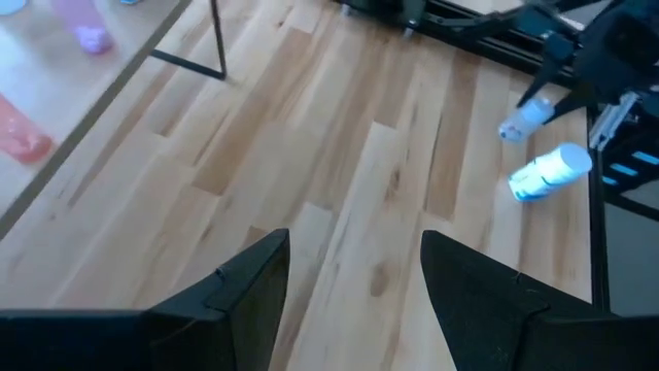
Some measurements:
Suppose the small white-capped bottle @ (527, 119) and the pink bottle @ (90, 35) traded spots. Would the small white-capped bottle @ (527, 119) then be farther from the camera than the pink bottle @ (90, 35)?
No.
If a sensor reports each object's distance from the lens in meters, which reading would be higher, the small white-capped bottle @ (527, 119) or the pink bottle @ (90, 35)?
The small white-capped bottle.
Wedging a spacer between the small white-capped bottle @ (527, 119) and the pink bottle @ (90, 35), should it be placed just left or right of the pink bottle @ (90, 35) in the image?
Right.
To drag a selection box from the center of the small white-capped bottle @ (527, 119) to the center of the pink bottle @ (90, 35) in top-origin pixel coordinates, would the y displacement be positive or negative?
Negative.
In image coordinates where y increases downward, which object has the bigger y value: the pink bottle @ (90, 35) or the small white-capped bottle @ (527, 119)?
The small white-capped bottle.
In photo terms, if a rope tied to the small white-capped bottle @ (527, 119) is pulled rightwards, does the small white-capped bottle @ (527, 119) move away from the centre or toward the centre?
Away from the centre.
